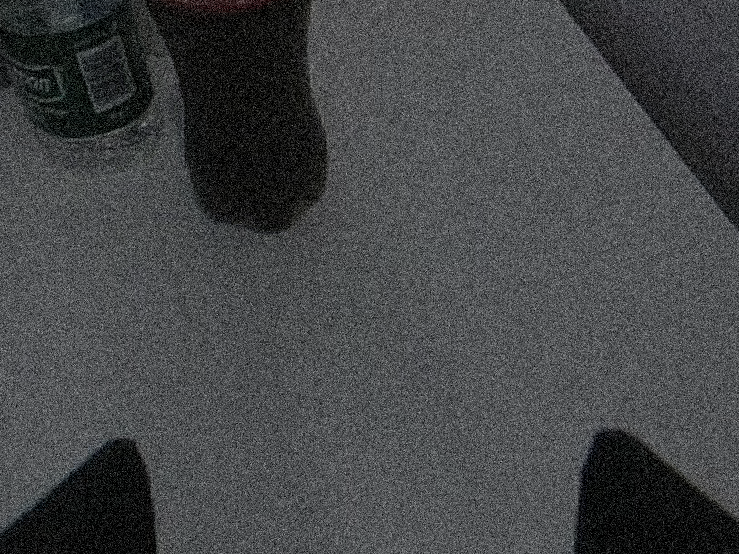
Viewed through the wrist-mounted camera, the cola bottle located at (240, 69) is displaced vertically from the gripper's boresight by 2.6 cm up.
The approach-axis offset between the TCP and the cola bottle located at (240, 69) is 21.7 cm.
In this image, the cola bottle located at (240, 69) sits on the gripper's left.
